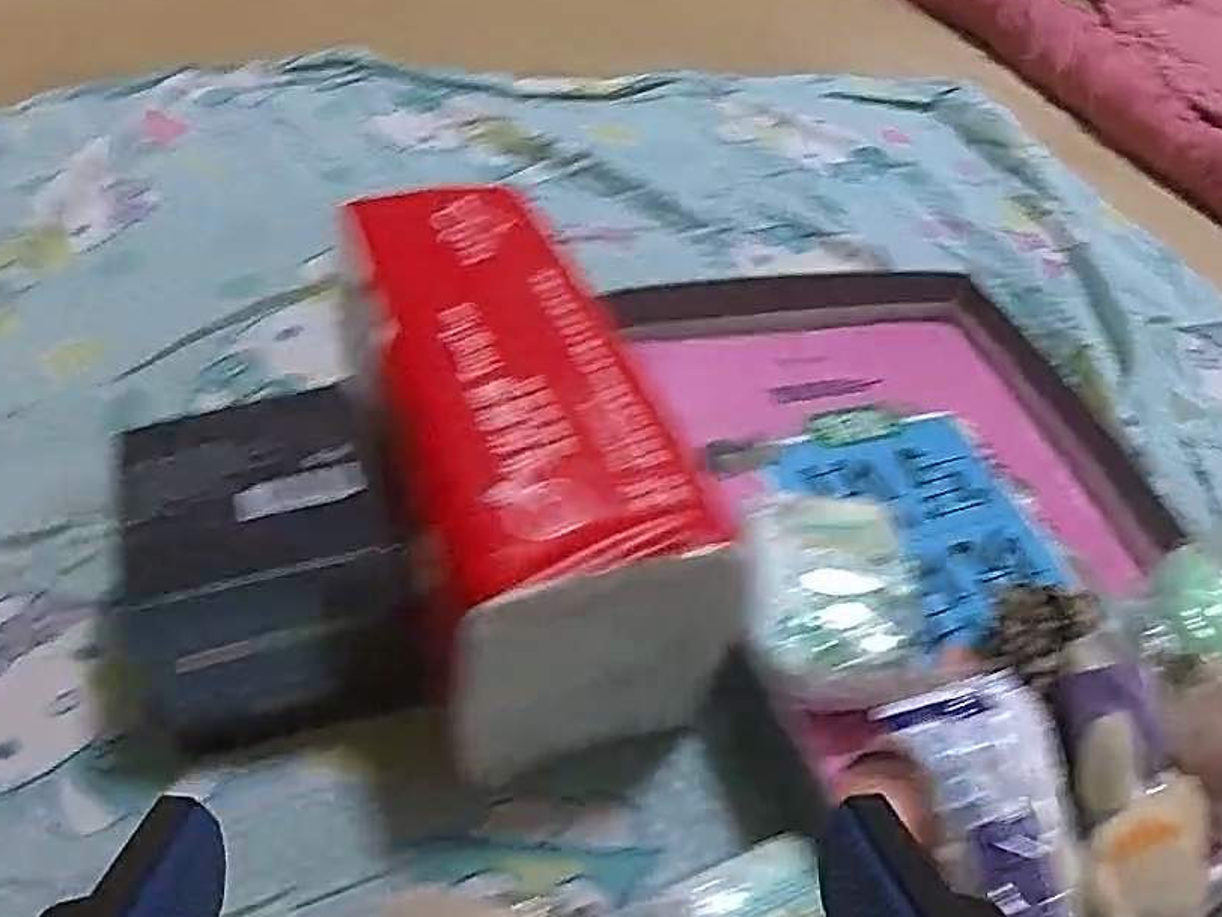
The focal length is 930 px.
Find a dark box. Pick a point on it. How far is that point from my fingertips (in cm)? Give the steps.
Where the fingertips would meet: at (527, 802), depth ~ 13.1 cm
Dark box: at (253, 563), depth ~ 22.7 cm
Ahead = object depth - fingertip depth = 22.7 - 13.1 = 9.6 cm
Right of the fingertips ~ -6.9 cm
Down from the fingertips ~ -3.4 cm
Distance = sqrt(ahead**2 + right**2 + down**2) = sqrt(9.6**2 + (-6.9)**2 + (-3.4)**2) = 12.3 cm
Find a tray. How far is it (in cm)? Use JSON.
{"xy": [1036, 368], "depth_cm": 38.6}
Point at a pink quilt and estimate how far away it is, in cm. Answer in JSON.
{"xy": [1216, 97], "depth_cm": 60.5}
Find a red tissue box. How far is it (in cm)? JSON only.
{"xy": [539, 473], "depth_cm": 22.3}
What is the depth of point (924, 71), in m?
0.676
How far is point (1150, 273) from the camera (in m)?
0.505
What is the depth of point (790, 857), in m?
0.236
